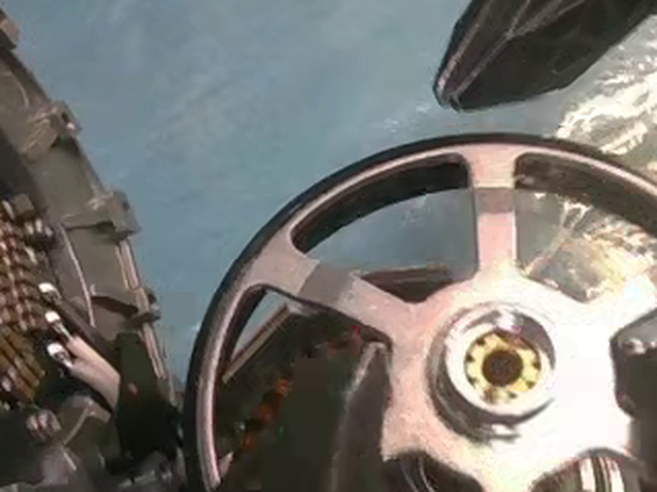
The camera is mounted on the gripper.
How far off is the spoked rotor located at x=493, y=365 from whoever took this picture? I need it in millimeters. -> ~105 mm
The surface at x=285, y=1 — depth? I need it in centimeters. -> ~35.6 cm
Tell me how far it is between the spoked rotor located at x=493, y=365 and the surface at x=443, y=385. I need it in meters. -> ~0.007 m
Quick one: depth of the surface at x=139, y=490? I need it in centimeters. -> ~10.7 cm
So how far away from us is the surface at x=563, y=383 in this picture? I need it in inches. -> ~4.1 in
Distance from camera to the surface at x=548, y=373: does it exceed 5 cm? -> Yes
